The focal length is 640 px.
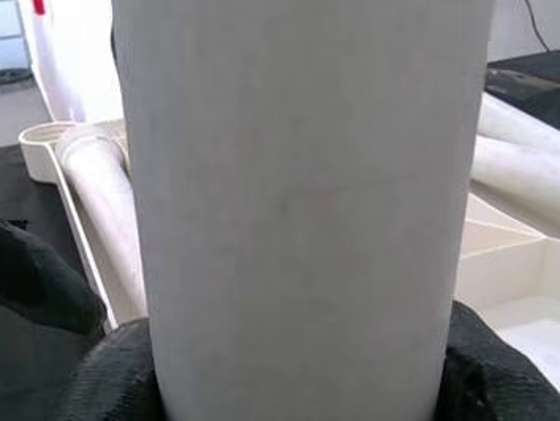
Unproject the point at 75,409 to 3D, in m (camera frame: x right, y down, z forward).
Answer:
(-0.022, 0.021, 0.066)

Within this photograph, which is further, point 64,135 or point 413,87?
point 64,135

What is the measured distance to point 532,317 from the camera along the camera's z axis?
0.344 meters

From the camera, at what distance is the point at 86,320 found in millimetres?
204

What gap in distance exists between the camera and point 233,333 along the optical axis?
0.201 ft

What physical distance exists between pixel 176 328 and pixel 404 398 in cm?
2.5

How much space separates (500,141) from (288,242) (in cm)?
45.9

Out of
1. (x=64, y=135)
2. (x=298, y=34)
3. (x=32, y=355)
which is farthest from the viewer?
(x=64, y=135)

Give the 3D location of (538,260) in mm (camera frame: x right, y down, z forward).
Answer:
(146, 29, 371)

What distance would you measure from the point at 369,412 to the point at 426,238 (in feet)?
0.061

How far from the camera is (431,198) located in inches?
2.44

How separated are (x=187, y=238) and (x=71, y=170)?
1.458 feet

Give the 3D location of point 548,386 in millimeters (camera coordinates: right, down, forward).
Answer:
(29, 19, 69)

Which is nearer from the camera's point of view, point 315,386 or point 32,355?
point 315,386

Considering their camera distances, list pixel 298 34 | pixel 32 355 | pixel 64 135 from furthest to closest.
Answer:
pixel 64 135, pixel 32 355, pixel 298 34

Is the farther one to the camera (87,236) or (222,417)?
(87,236)

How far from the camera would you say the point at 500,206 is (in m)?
0.455

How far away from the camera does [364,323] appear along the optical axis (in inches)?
2.41

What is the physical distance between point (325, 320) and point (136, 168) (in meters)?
0.024

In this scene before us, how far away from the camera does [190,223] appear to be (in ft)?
0.198

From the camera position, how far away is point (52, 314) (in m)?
0.203

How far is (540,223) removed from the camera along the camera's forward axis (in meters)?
0.425

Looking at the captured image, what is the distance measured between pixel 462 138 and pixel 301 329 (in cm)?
2.4
